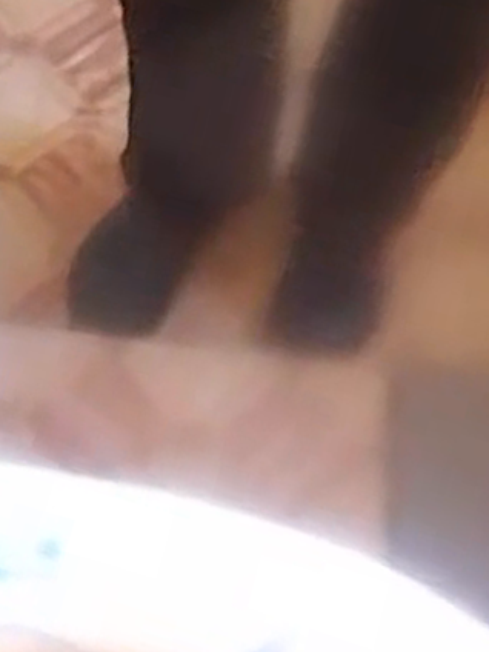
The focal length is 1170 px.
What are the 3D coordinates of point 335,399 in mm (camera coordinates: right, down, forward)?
(70, 56, 932)

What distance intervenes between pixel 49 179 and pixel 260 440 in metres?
0.56

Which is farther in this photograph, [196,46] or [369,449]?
[369,449]

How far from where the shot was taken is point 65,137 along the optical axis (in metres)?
1.34

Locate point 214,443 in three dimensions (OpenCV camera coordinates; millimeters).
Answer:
(-23, 87, 896)

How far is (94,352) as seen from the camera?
3.015 feet

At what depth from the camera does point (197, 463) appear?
2.917 ft

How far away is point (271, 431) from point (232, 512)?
0.41m

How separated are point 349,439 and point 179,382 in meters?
0.14

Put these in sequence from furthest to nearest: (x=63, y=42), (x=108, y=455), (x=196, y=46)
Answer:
(x=63, y=42) → (x=108, y=455) → (x=196, y=46)

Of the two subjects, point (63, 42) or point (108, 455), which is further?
point (63, 42)

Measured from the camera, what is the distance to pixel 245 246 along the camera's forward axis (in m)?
1.09

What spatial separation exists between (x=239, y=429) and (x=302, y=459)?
5.2cm

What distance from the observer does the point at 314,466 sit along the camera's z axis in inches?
35.41

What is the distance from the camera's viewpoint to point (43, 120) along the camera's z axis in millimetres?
1329

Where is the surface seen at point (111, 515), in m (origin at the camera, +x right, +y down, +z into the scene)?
(-0.054, 0.076, 0.483)

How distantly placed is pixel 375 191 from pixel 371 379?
18.2 cm

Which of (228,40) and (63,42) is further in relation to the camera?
(63,42)

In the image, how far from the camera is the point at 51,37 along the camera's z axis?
132.4cm

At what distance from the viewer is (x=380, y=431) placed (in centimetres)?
93.7

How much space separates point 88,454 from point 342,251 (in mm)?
245

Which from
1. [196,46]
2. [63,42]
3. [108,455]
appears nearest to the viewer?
[196,46]

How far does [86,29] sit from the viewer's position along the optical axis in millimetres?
1338
